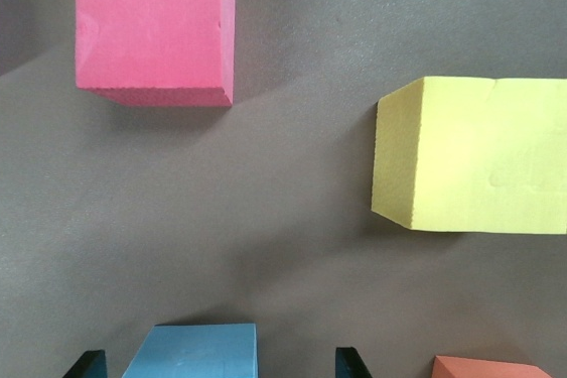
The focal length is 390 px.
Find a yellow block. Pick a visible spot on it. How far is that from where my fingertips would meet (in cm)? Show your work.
Where the fingertips would meet: at (221, 355), depth ≈ 16.4 cm
Yellow block: at (471, 148), depth ≈ 15.1 cm
Ahead = object depth - fingertip depth = 15.1 - 16.4 = -1.3 cm
Right of the fingertips ≈ 9.9 cm
Down from the fingertips ≈ -8.5 cm
Distance = √(ahead² + right² + down²) = √((-1.3)² + 9.9² + (-8.5)²) = 13.1 cm
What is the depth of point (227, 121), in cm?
21.1
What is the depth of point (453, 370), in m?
0.21
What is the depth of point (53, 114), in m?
0.21
